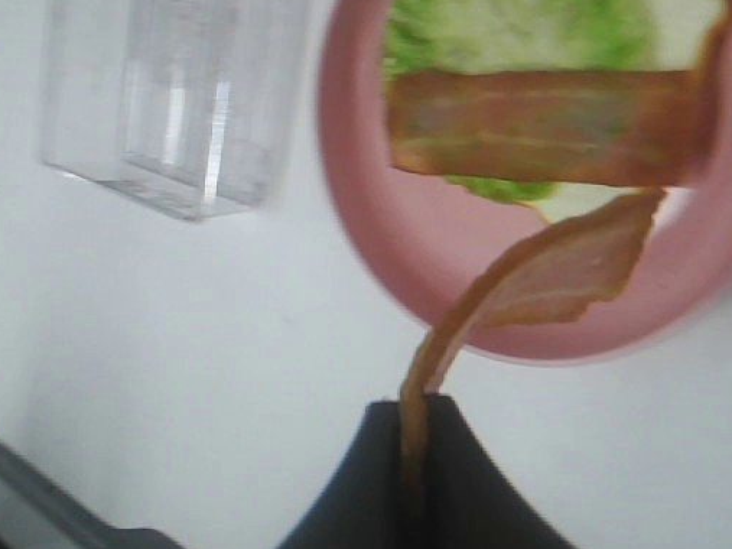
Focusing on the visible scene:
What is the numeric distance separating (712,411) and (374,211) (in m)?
0.17

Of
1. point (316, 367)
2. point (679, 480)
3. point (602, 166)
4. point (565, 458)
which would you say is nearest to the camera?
point (602, 166)

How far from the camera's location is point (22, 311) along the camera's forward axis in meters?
0.54

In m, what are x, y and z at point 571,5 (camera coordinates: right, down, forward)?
(0.079, -0.104, 0.276)

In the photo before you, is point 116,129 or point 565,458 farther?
point 116,129

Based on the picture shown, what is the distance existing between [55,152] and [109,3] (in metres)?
0.10

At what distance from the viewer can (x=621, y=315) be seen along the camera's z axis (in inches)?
11.15

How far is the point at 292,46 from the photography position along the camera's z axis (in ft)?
1.26

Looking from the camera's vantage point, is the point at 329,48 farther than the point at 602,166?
Yes

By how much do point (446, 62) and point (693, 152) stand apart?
0.11 metres

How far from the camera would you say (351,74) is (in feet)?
1.13

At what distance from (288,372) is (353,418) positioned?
48 millimetres

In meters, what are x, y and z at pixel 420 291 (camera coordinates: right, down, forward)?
(0.025, 0.008, 0.333)

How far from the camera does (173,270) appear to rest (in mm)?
446

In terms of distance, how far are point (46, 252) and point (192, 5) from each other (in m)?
0.21

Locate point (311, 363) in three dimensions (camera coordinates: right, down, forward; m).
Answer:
(-0.030, 0.048, 0.393)

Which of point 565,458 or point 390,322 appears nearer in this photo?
point 565,458

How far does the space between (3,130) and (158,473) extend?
270mm

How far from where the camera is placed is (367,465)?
0.09 metres

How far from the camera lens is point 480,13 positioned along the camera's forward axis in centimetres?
29.8

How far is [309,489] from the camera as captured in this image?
40.1cm

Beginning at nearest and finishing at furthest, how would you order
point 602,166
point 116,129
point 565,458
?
point 602,166 → point 565,458 → point 116,129

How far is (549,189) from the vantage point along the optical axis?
0.29m
